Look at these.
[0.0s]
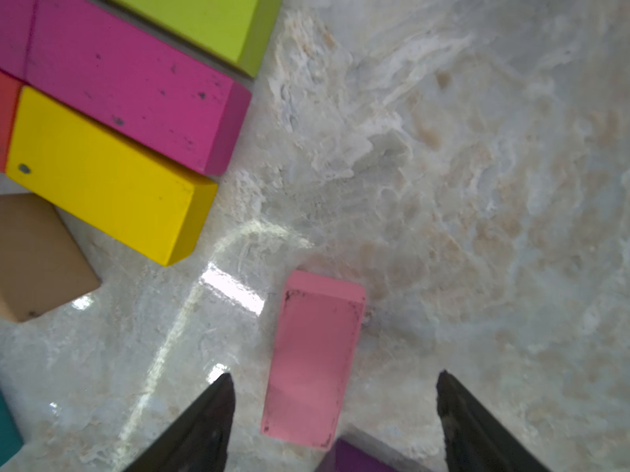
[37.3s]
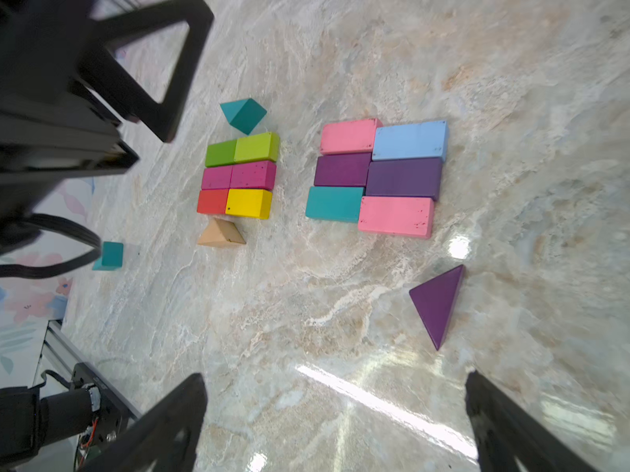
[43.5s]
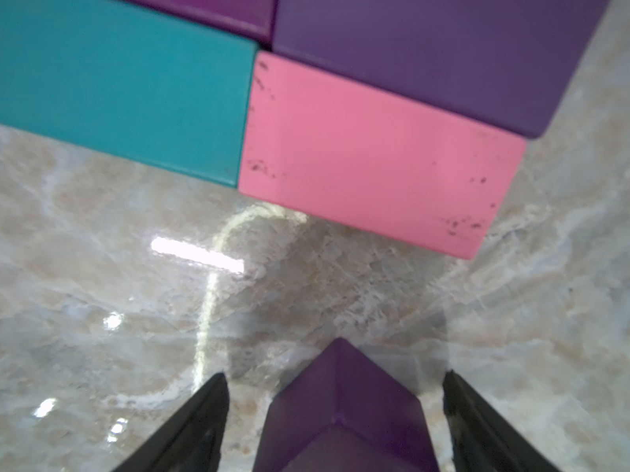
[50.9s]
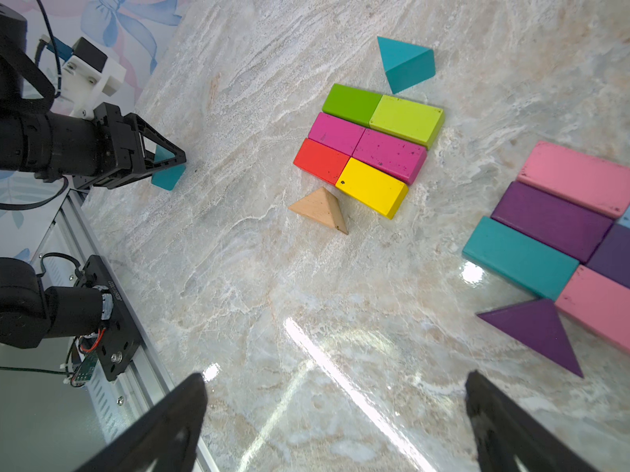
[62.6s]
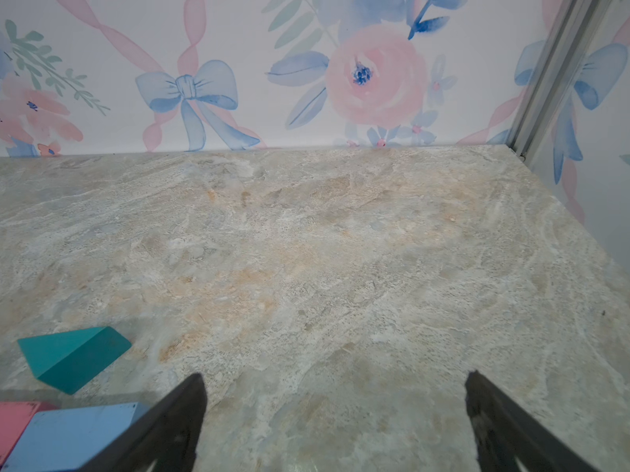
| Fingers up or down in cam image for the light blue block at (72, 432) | down |
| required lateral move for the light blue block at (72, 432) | left |
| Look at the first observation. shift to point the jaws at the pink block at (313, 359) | 0.4 in to the left and 0.3 in up |
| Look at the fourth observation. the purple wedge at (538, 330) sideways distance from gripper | 4.6 in to the right |
